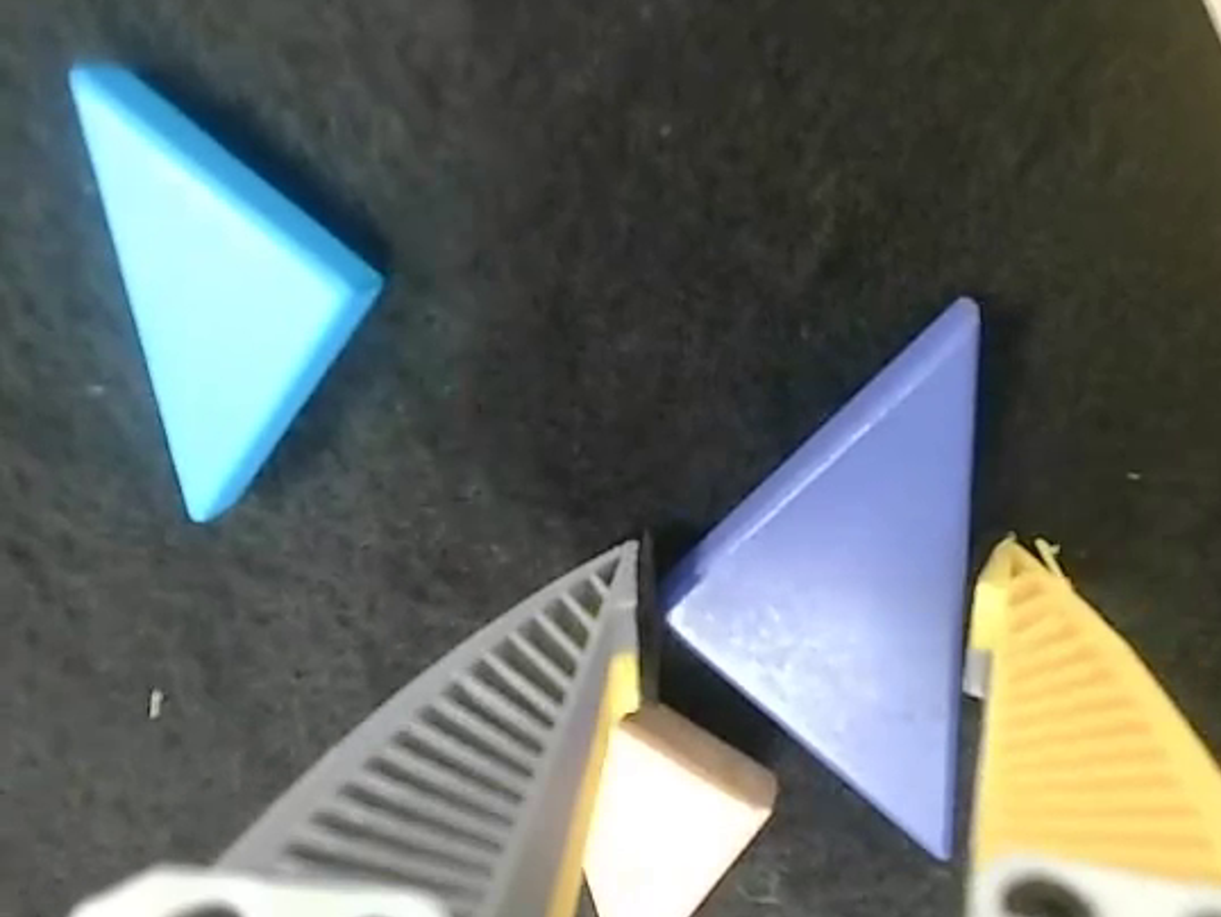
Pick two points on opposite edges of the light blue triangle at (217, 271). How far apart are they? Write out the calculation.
Physical size ≈ 2.1 cm
Endpoints: (128, 296), (340, 238)
Apparent size = √((340 - 128)² + (296 - 238)²) = 220 px
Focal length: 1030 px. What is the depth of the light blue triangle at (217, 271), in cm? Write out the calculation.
Distance = focal length · physical size / apparent size = 1030 · 2.1 / 220 = 9.8 cm
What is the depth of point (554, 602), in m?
0.107
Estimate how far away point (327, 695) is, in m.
0.127
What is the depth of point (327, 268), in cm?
10.0
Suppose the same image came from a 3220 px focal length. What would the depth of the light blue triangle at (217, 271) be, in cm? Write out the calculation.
Distance = focal length · physical size / apparent size = 3220 · 2.1 / 220 = 30.7 cm
